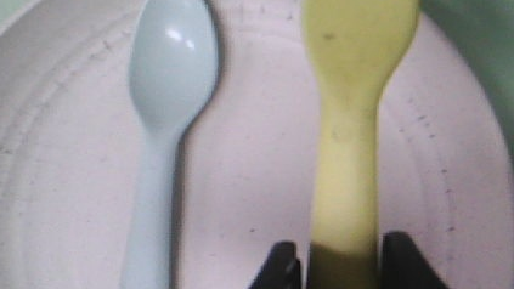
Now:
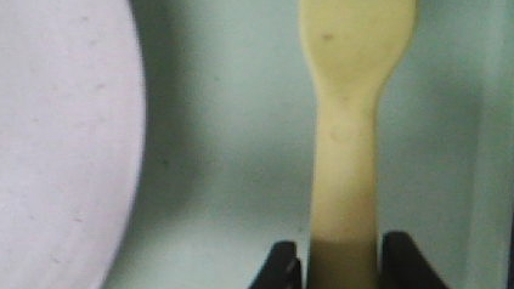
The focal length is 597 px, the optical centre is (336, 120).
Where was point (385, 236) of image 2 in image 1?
on the gripper
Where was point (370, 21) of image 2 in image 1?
moved
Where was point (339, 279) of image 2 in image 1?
moved
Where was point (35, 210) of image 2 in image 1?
out of view
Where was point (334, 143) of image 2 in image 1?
moved
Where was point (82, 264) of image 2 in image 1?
out of view
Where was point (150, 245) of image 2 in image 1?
out of view
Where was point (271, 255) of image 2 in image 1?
on the gripper
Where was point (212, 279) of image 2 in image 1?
out of view
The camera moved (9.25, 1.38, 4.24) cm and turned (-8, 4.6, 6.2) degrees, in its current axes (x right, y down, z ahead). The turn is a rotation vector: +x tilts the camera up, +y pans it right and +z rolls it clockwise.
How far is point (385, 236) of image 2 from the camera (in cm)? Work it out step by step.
In image 1: it moves with the camera, so can't triangulate
Estimated depth ≈ 11.6 cm
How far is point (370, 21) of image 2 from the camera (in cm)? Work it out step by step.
In image 1: it moved, so can't triangulate
Estimated depth ≈ 12.3 cm
